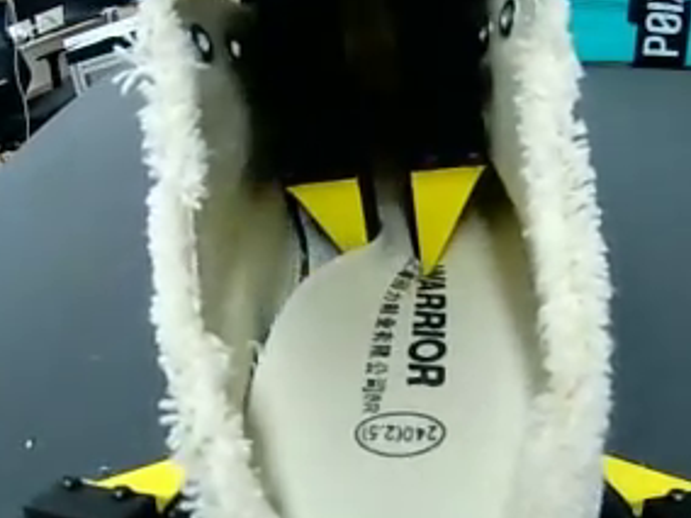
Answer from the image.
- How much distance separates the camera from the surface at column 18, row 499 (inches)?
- 4.4 inches from the camera.
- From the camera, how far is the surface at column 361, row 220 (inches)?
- About 5.7 inches from the camera.
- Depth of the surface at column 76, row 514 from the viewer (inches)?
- The camera is 2.6 inches from the surface at column 76, row 514.
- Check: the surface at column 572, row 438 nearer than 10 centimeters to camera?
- Yes.
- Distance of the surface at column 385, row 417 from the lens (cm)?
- Its depth is about 9.1 centimeters.
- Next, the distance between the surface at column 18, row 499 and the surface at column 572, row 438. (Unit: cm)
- About 14.2 centimeters apart.
